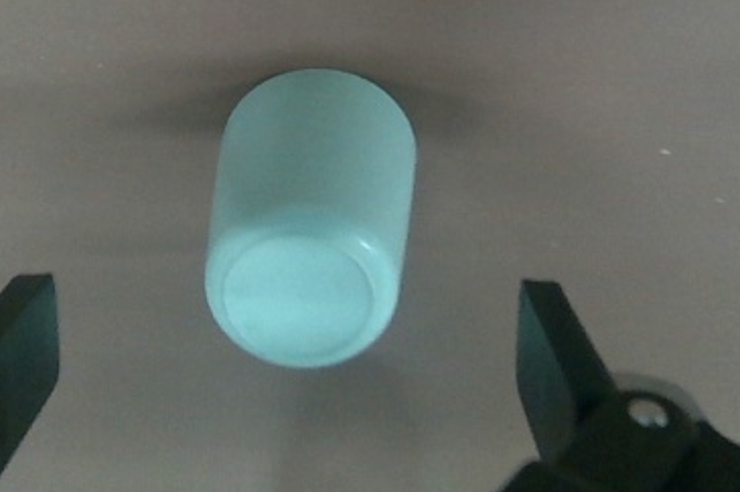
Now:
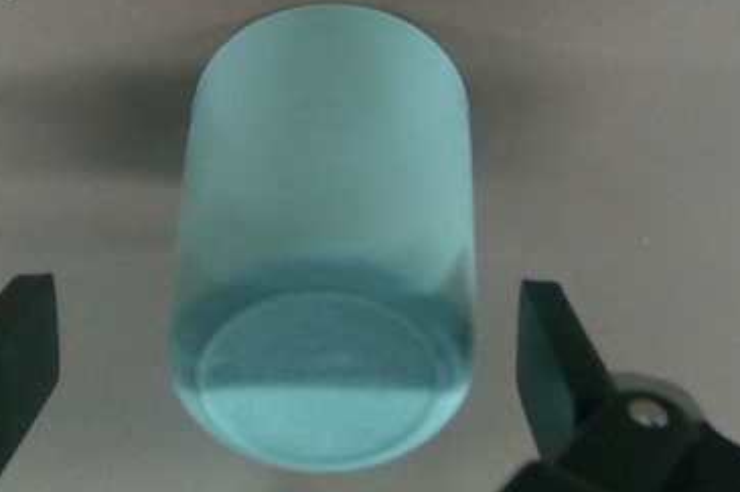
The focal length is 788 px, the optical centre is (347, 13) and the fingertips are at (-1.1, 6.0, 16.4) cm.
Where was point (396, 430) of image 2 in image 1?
[348, 333]
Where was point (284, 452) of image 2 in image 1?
[279, 350]
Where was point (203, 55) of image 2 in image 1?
[230, 106]
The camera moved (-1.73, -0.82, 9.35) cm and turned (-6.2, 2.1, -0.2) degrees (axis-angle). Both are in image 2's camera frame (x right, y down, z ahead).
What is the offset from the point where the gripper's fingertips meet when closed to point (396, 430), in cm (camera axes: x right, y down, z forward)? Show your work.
In image 1: (348, 333)
Lens distortion: small
With the camera's turn undone = (348, 333) rotated by (6.2, -2.1, 0.2) degrees = (319, 238)
Disparity in y = 238 - 430 = -192 px
Pixels from centre = 238 - 13 = 225 px
Depth = (focal length * move down - pixels from centre * move ahead) / disparity = (788 * (-0.82) - 225 * 9.35) / (-192) = (-646.16 - 2103.75) / (-192) = -2749.91 / (-192) = 14.3 cm
Right of the camera = (x - centre x) * depth / focal length = (396 - 347) * 14.3 / 788 = 0.9 cm
Down from the camera = (y - centre y) * depth / focal length = (430 - 13) * 14.3 / 788 = 7.6 cm
From the fingertips = (right, down, depth) - fingertips = (0.9, 7.6, 14.3) - (-1.1, 6.0, 16.4) = (2.0, 1.6, -2.1) cm
Between the fingers? maybe
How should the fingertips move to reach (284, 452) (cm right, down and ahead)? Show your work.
In image 1: (279, 350)
Lens distortion: small
With the camera's turn undone = (279, 350) rotated by (6.2, -2.1, 0.2) degrees = (252, 254)
Disparity in y = 254 - 452 = -198 px
Pixels from centre = 254 - 13 = 241 px
Depth = (focal length * move down - pixels from centre * move ahead) / disparity = (788 * (-0.82) - 241 * 9.35) / (-198) = (-646.16 - 2253.35) / (-198) = -2899.51 / (-198) = 14.6 cm
Right of the camera = (x - centre x) * depth / focal length = (284 - 347) * 14.6 / 788 = -1.2 cm
Down from the camera = (y - centre y) * depth / focal length = (452 - 13) * 14.6 / 788 = 8.1 cm
From the fingertips = (right, down, depth) - fingertips = (-1.2, 8.1, 14.6) - (-1.1, 6.0, 16.4) = (-0.1, 2.1, -1.8) cm
Between the fingers? no
